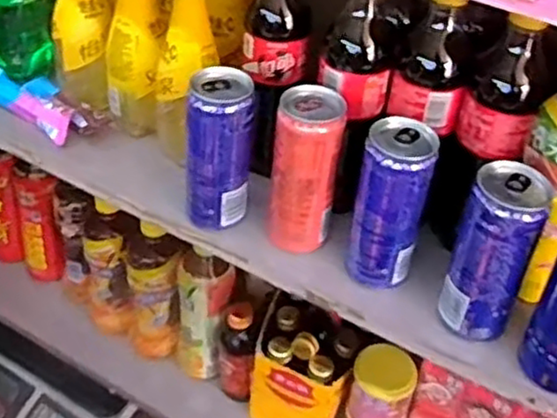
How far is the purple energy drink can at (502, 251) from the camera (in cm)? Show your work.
Opposite edges: (525, 164), (459, 337)
Actual size ≈ 14.3 cm
Size in the image = √((525 − 459)² + (337 − 164)²) = 185 px
Focal length ≈ 700 px
Depth = focal length × actual size ÷ size in the image = 700 × 14.3 ÷ 185 = 54.1 cm
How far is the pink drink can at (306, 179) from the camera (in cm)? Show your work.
Opposite edges: (314, 84), (299, 254)
Actual size ≈ 14.9 cm
Size in the image = √((314 − 299)² + (254 − 84)²) = 171 px
Depth = focal length × actual size ÷ size in the image = 700 × 14.9 ÷ 171 = 61.0 cm
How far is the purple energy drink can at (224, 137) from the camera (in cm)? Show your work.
Opposite edges: (221, 66), (218, 230)
Actual size ≈ 14.6 cm
Size in the image = √((221 − 218)² + (230 − 66)²) = 164 px
Depth = focal length × actual size ÷ size in the image = 700 × 14.6 ÷ 164 = 62.3 cm
